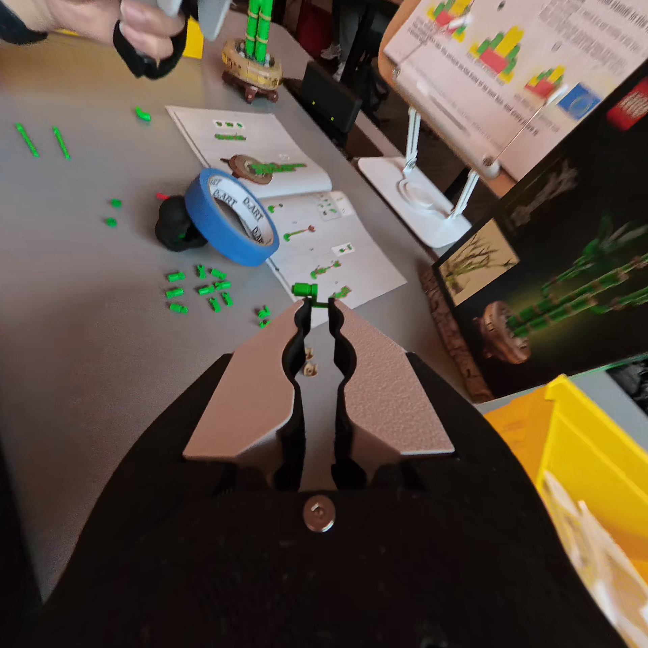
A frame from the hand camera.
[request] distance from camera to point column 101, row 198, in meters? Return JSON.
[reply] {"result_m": 0.276}
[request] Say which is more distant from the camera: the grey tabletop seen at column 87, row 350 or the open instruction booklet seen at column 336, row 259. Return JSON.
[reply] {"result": "open instruction booklet"}
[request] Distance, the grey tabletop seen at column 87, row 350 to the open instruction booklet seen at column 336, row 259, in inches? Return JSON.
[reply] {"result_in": 10.6}
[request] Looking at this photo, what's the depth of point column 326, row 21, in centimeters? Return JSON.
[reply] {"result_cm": 255.0}
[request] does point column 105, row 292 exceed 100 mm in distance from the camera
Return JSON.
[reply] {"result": true}
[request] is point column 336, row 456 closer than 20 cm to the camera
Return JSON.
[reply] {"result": false}
